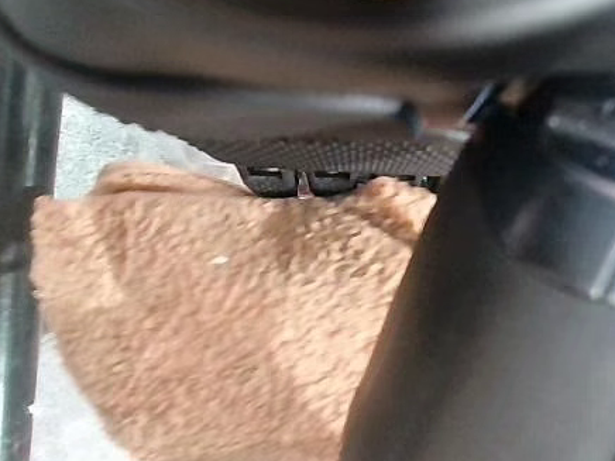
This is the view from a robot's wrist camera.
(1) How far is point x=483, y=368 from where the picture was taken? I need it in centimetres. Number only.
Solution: 6.0
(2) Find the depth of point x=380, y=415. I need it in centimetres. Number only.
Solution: 7.2
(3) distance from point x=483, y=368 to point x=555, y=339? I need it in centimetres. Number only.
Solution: 1.1
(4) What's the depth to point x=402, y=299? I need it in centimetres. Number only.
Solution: 7.3
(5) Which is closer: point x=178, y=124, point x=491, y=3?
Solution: point x=491, y=3
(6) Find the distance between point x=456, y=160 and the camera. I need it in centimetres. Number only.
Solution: 6.9
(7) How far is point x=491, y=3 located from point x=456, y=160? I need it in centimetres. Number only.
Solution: 2.5
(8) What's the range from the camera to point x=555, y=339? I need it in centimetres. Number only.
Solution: 5.6
